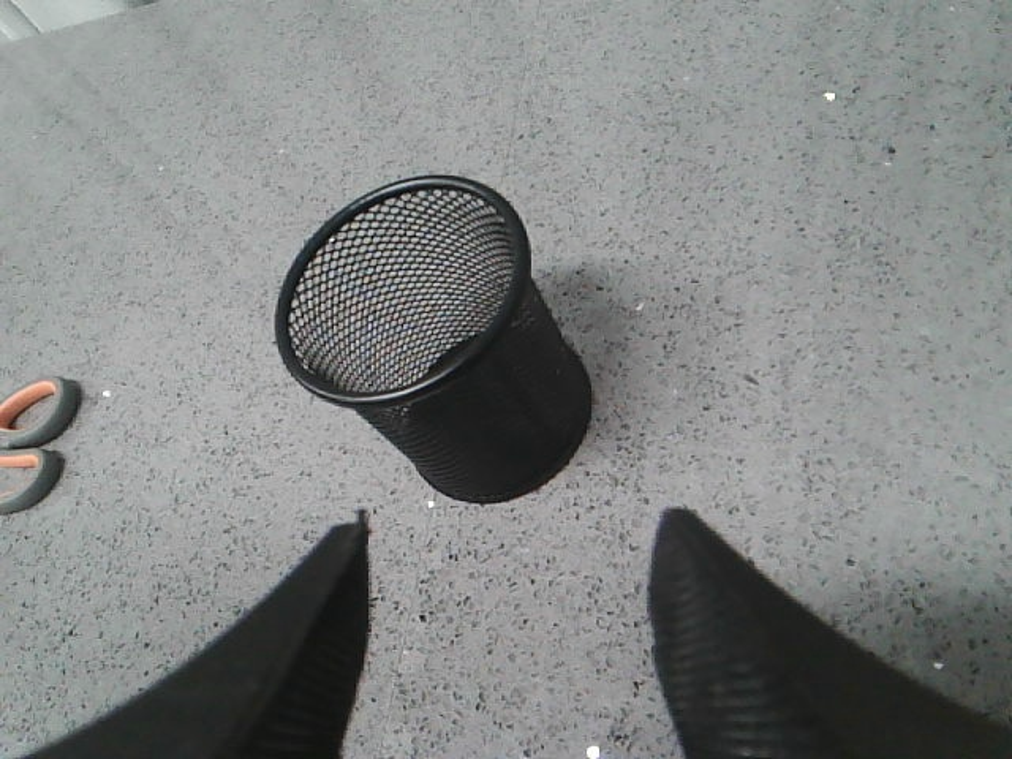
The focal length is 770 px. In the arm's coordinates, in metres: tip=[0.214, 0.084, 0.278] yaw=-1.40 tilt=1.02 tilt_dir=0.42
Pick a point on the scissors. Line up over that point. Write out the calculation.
Scissors: at (19, 441)
Spot straight below the gripper: (711, 738)
Gap right in the picture: about -0.334 m
Gap up in the picture: about 0.170 m
Picture right, in the arm's axes = (cos(yaw), sin(yaw)) = (cos(-1.40), sin(-1.40)) = (0.170, -0.985)
Picture up, in the arm's axes = (-sin(yaw), cos(yaw)) = (0.985, 0.170)
Move = gap right * picture right + gap up * picture up = -0.334 * (0.170, -0.985) + 0.170 * (0.985, 0.170) = (0.111, 0.358) m
Goal = tip + move = (0.214, 0.084) + (0.111, 0.358) = (0.325, 0.442) m
Length of the move = sqrt(0.111^2 + 0.358^2) = 0.375 m
Lined up already (within 0.02 m)? 0.375 >= 0.02, so no
